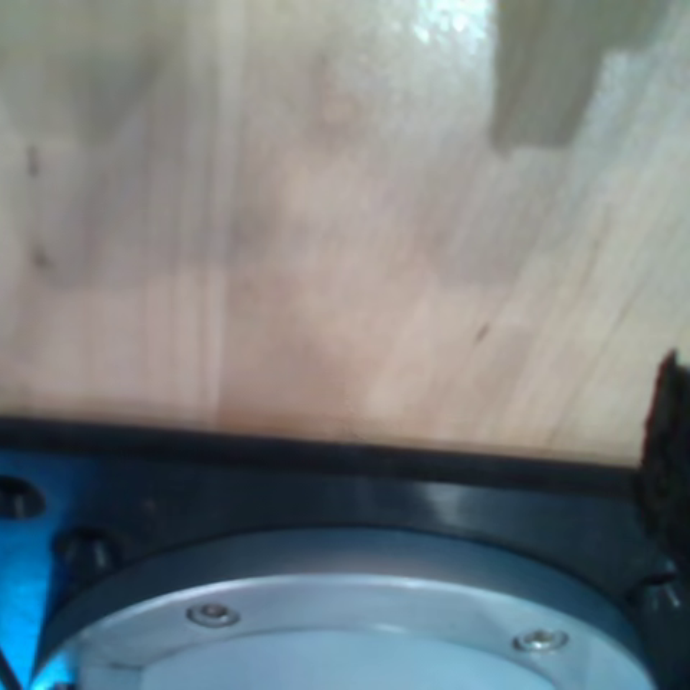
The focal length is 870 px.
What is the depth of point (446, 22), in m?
0.087
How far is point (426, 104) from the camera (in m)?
0.093
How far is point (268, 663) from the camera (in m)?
0.138
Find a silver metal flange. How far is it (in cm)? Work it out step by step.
Location: (355, 610)
Edge pixels: (61, 609), (617, 609)
Size in the image = 617 − 61 = 556 px
Real size ≈ 9.3 cm
Distance from the camera = focal length × real size ÷ size in the image = 870 × 9.3 ÷ 556 = 14.6 cm
